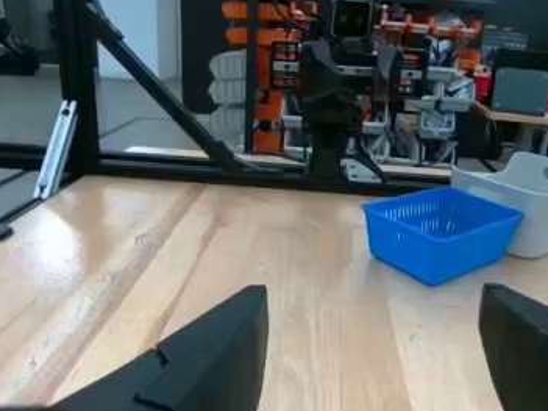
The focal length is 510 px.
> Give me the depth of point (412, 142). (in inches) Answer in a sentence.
In this image, the depth of point (412, 142) is roughly 93.5 in.
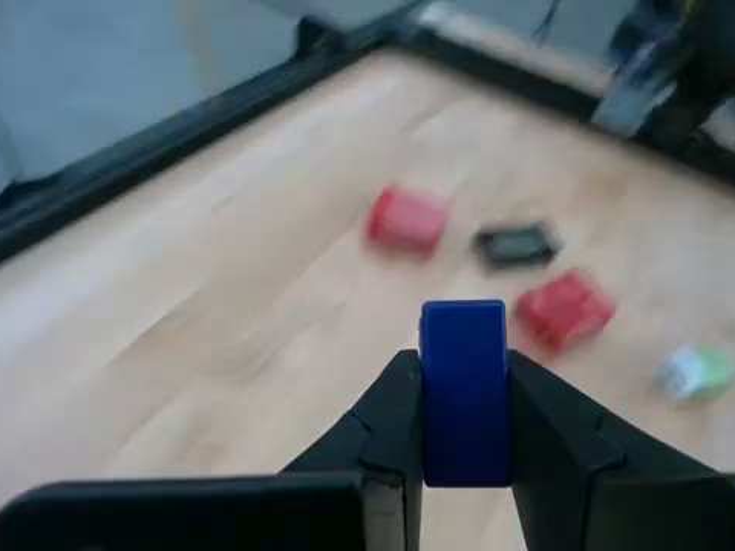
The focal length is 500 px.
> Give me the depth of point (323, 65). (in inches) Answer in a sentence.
In this image, the depth of point (323, 65) is roughly 22.0 in.
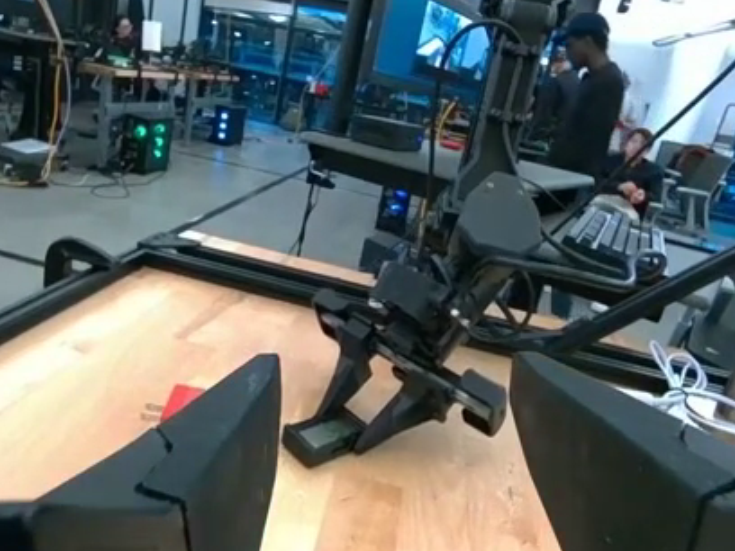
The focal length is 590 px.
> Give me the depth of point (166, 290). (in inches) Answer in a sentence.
In this image, the depth of point (166, 290) is roughly 25.5 in.
